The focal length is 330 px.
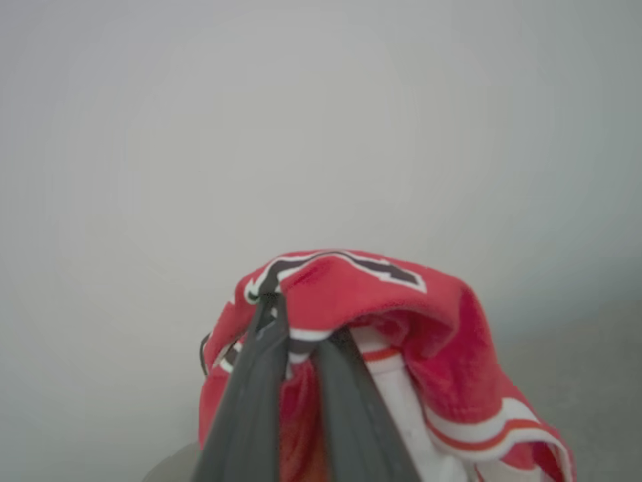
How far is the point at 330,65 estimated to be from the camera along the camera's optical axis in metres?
0.35

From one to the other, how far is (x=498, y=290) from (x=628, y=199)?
0.25m

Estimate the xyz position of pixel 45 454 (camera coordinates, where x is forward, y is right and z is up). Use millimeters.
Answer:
(483, -438, -343)

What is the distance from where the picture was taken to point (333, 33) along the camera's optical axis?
0.34m

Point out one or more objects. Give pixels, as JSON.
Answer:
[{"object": "garment", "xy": [406, 314]}]

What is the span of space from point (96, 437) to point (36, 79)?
0.52 metres

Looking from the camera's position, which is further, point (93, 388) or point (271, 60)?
point (93, 388)

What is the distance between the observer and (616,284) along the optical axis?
2.127ft

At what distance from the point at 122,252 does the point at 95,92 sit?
0.637 feet

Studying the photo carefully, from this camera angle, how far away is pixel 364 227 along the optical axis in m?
0.47

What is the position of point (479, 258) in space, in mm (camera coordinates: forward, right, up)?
(542, 250, -28)

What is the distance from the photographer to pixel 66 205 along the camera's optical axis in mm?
366

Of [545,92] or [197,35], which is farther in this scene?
[545,92]

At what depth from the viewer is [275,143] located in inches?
15.06

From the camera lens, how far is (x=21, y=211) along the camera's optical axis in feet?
1.17

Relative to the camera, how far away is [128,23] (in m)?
0.30

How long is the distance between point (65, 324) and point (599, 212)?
833mm
